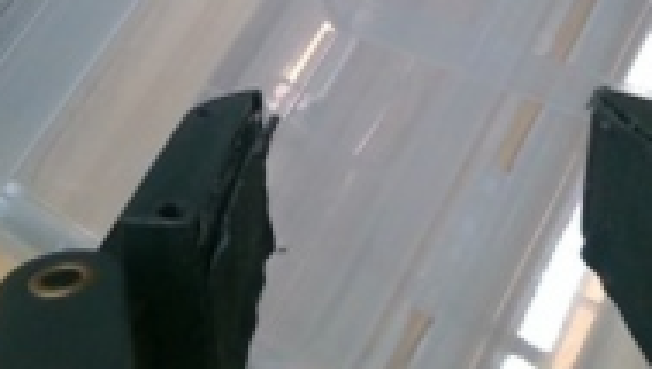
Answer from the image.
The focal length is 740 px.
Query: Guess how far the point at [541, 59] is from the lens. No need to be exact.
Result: 35 centimetres.
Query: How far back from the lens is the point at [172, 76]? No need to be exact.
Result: 42 centimetres.
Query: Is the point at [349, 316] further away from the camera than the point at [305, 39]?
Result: No.
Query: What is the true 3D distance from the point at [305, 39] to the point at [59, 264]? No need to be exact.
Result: 34 centimetres.
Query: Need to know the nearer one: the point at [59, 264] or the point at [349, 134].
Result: The point at [59, 264].
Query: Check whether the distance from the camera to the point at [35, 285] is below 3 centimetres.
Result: No.
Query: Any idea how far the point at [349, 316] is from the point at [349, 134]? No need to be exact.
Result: 9 centimetres.
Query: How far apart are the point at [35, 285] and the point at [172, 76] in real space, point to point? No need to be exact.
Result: 36 centimetres.
